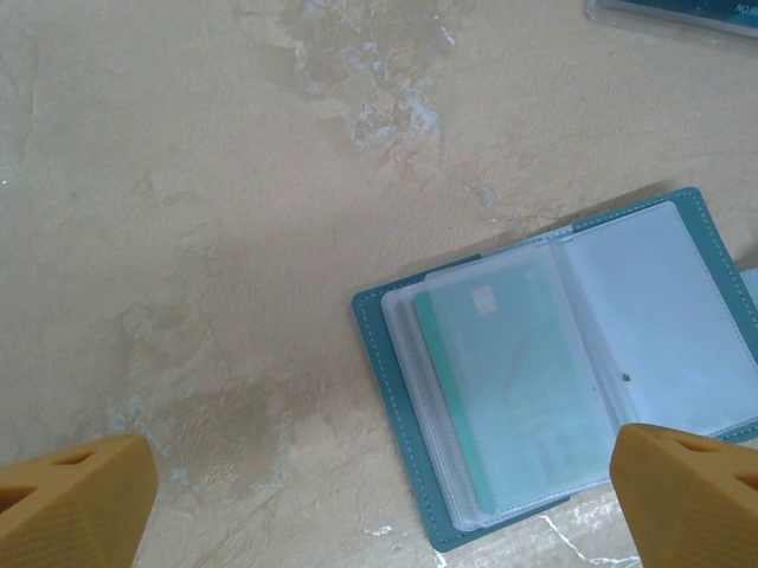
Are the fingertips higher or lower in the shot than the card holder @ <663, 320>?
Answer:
lower
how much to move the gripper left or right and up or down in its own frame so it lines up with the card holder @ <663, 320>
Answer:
4.7 in to the right, then 1.0 in down
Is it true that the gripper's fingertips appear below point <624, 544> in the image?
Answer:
no
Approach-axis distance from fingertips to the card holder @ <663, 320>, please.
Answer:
3.7 in
